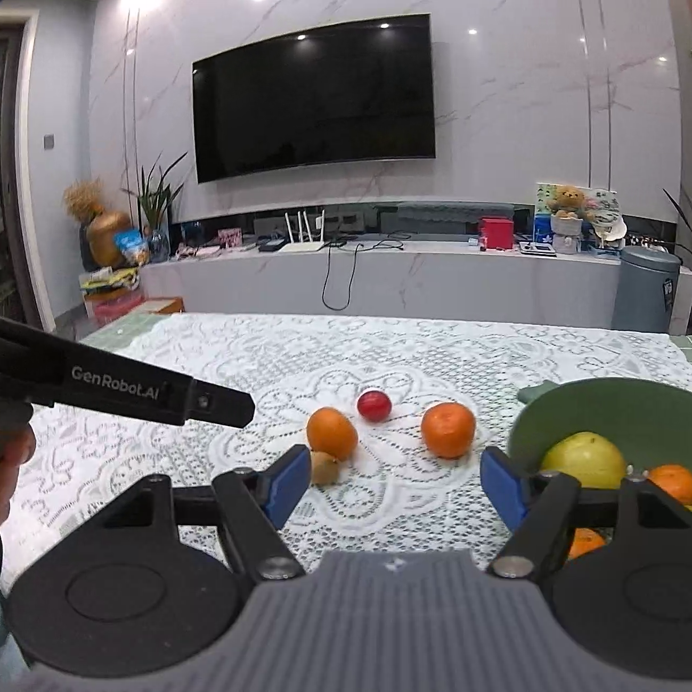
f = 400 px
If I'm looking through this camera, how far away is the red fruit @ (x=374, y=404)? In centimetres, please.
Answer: 37.3cm
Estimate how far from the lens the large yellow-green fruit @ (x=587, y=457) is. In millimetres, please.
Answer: 232mm
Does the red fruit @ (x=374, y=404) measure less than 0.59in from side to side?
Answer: nope
